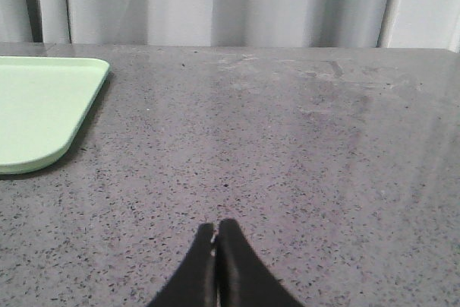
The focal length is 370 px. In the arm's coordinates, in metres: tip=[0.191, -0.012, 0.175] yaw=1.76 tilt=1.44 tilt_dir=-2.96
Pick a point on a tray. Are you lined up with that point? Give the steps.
Tray: at (33, 101)
Going straight down, the gripper lands: below the image
Offset right in the image ≈ -0.190 m
Offset up in the image ≈ 0.275 m
Image right, in the arm's axes = (cos(yaw), sin(yaw)) = (cos(1.76), sin(1.76)) = (-0.188, 0.982)
Image up, in the arm's axes = (-sin(yaw), cos(yaw)) = (-0.982, -0.188)
Move = offset right × image right + offset up × image up = -0.190 × (-0.188, 0.982) + 0.275 × (-0.982, -0.188) = (-0.234, -0.238) m
New position = tip + move = (0.191, -0.012) + (-0.234, -0.238) = (-0.043, -0.250) m
Distance to move = √((-0.234)² + (-0.238)²) = 0.334 m
Lined up (within 0.02 m)? 0.334 ≥ 0.02, so no
